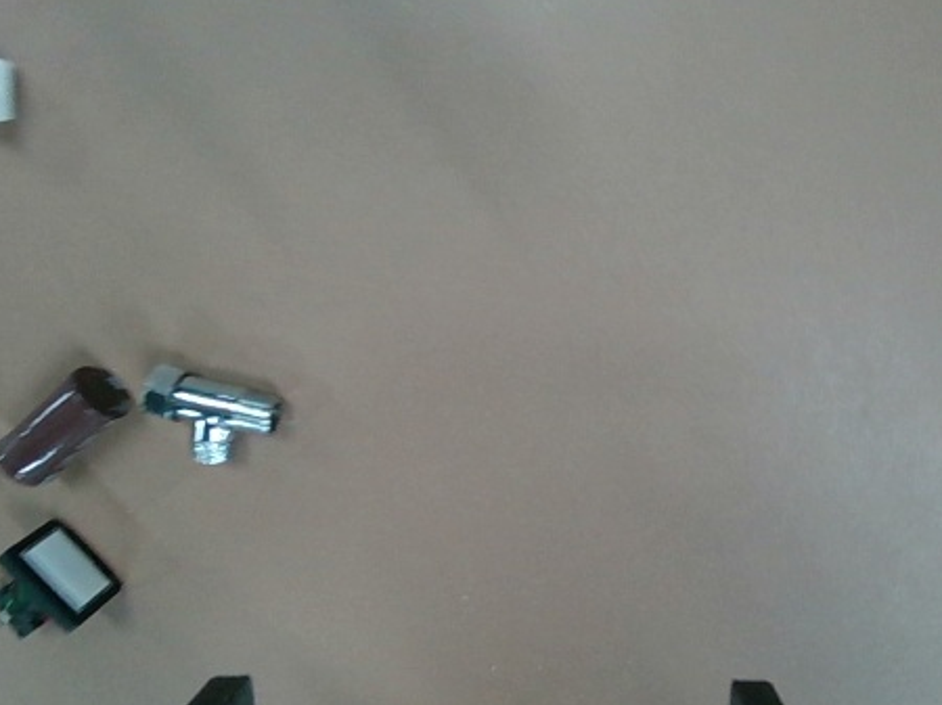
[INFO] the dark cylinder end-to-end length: 0.066 m
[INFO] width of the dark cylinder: 0.026 m
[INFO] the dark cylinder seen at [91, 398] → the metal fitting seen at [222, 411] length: 0.061 m
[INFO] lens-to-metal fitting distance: 0.365 m
